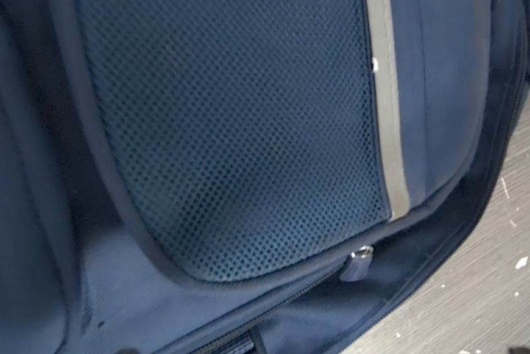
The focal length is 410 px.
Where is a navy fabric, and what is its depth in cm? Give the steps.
Location: (222, 65)
Edge pixels: (63, 45), (364, 13)
Span in the image = √((364 - 63)² + (45 - 13)²) = 303 px
Real span ≈ 9.9 cm
Depth = focal length × real span / span in the image = 410 × 9.9 / 303 = 13.4 cm
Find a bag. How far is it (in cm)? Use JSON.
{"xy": [153, 123], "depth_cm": 11.9}
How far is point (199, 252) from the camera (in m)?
0.126
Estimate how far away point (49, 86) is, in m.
0.119
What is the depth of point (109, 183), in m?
0.116
